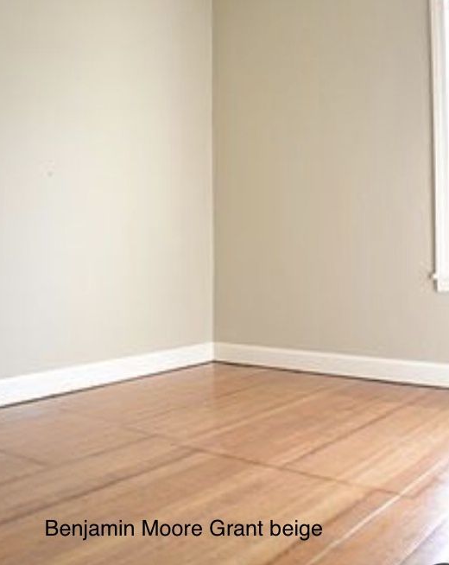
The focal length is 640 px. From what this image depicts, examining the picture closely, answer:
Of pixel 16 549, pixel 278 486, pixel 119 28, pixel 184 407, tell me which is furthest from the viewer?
pixel 119 28

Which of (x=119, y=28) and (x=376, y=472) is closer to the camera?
(x=376, y=472)

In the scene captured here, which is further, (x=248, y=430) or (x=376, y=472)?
(x=248, y=430)

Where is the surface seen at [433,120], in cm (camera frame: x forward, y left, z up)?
(383, -125, 97)

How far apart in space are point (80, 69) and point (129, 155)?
0.60 meters

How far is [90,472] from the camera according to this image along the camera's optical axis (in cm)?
237

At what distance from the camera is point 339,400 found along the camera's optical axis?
350 centimetres

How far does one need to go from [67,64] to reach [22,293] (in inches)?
53.4

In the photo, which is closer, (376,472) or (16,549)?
(16,549)

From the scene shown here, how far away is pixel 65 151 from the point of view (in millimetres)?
3708

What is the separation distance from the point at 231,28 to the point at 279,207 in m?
1.39

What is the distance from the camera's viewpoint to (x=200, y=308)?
4.72 meters

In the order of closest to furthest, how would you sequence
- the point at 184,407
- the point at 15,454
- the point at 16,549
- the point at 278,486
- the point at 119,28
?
the point at 16,549
the point at 278,486
the point at 15,454
the point at 184,407
the point at 119,28

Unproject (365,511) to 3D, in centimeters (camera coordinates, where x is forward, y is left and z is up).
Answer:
(198, -43, -70)

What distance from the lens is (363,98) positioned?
410cm

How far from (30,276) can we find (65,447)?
1.19 meters

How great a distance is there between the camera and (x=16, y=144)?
11.3 ft

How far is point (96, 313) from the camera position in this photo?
3.91 metres

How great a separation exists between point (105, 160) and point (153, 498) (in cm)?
241

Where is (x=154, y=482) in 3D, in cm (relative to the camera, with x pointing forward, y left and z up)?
(224, 24, -69)

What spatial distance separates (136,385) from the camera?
3.93 metres

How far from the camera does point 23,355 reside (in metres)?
3.51
